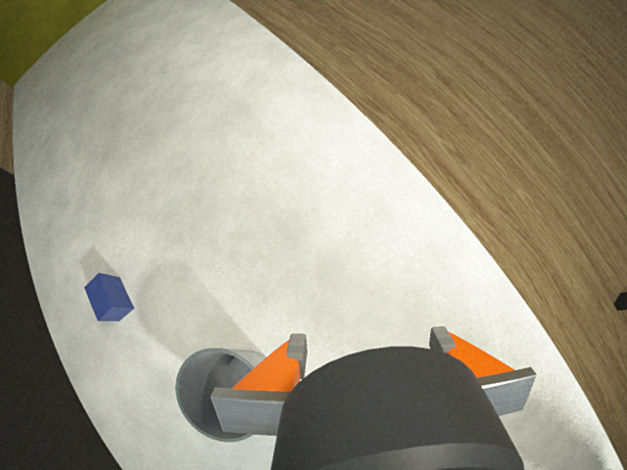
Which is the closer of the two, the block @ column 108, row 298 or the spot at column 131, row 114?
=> The block @ column 108, row 298 is nearer.
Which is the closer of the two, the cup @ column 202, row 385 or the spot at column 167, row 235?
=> The cup @ column 202, row 385 is nearer.
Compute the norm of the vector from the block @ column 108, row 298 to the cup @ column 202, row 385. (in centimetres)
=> Approximately 14.5 cm.
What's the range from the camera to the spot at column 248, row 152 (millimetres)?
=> It's 359 mm away.
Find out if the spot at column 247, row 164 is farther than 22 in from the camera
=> Nope.
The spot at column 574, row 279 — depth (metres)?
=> The spot at column 574, row 279 sits about 0.922 m away.
